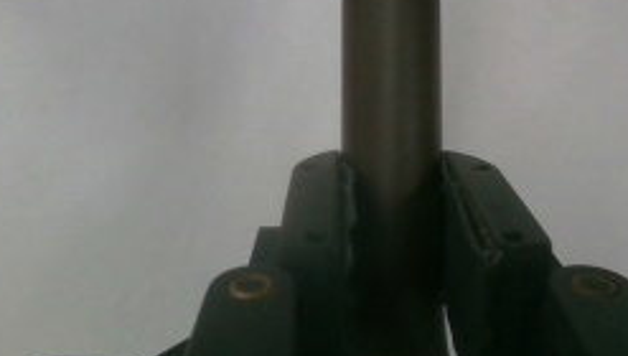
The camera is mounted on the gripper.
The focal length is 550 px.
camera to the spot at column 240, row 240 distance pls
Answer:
Estimated at 18.2 centimetres.
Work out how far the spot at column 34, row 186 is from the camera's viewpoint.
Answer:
18.6 centimetres, roughly.
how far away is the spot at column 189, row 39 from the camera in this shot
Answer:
That's 19.1 centimetres.
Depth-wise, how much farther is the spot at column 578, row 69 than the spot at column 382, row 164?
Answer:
Approximately 9.9 centimetres.
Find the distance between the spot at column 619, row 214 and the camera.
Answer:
17.9 centimetres, roughly.
